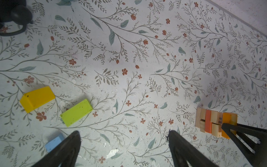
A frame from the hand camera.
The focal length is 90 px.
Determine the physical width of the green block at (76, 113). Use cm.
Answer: About 3.0 cm.
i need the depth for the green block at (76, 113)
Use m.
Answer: About 0.205 m.
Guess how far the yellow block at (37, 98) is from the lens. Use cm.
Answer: About 18.3 cm.
